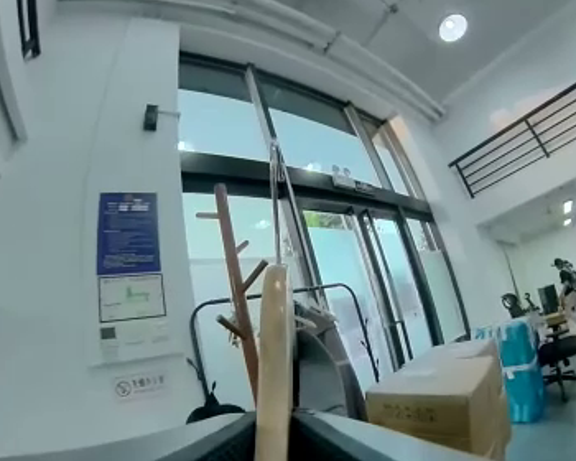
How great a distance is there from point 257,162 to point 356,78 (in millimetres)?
2640

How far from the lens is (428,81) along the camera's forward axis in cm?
415.2

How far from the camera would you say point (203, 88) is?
96.25 inches

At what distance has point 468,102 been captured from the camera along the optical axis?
4033 millimetres

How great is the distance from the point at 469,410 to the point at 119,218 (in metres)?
1.535

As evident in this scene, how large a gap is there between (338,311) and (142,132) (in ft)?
6.134

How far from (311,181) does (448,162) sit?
3.602m

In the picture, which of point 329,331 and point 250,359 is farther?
point 329,331

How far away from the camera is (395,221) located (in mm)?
2950

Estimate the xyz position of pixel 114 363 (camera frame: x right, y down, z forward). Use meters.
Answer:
(-0.730, 0.519, 0.798)

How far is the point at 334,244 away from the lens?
2229mm

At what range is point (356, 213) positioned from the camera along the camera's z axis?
8.246 feet

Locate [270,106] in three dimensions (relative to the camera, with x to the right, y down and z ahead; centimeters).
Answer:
(-19.0, -144.0, 281.3)

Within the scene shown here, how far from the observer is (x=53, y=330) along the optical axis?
0.727 metres

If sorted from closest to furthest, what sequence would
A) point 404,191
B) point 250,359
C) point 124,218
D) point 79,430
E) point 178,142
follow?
point 250,359, point 79,430, point 124,218, point 178,142, point 404,191

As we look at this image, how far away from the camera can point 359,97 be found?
3.768m

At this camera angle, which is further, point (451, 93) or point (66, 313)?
point (451, 93)
